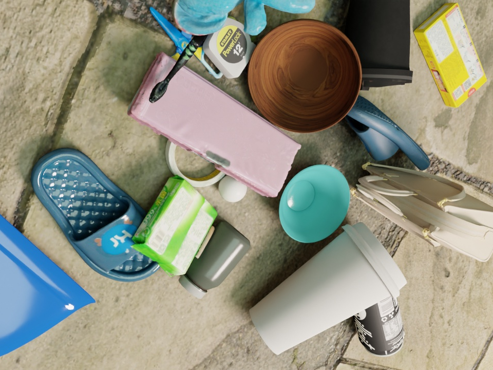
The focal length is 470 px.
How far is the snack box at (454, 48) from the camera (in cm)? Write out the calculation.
Opposite edges: (433, 13), (468, 97)
Physical span across the line of sight ≈ 14.8 cm
Span in pixels = √((468 - 433)² + (97 - 13)²) = 91 px
Depth = focal length · physical span / span in pixels = 470 · 14.8 / 91 = 76.4 cm
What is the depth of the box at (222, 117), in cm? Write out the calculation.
Opposite edges: (141, 81), (288, 172)
Physical span across the line of sight ≈ 22.6 cm
Span in pixels = √((288 - 141)² + (172 - 81)²) = 173 px
Depth = focal length · physical span / span in pixels = 470 · 22.6 / 173 = 61.4 cm
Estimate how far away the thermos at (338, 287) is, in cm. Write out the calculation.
Opposite edges: (261, 338), (385, 249)
Physical span across the line of sight ≈ 23.5 cm
Span in pixels = √((385 - 261)² + (338 - 249)²) = 153 px
Depth = focal length · physical span / span in pixels = 470 · 23.5 / 153 = 72.2 cm
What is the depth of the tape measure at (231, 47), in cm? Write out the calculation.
Opposite edges: (207, 35), (241, 73)
Physical span across the line of sight ≈ 6.6 cm
Span in pixels = √((241 - 207)² + (73 - 35)²) = 51 px
Depth = focal length · physical span / span in pixels = 470 · 6.6 / 51 = 60.8 cm
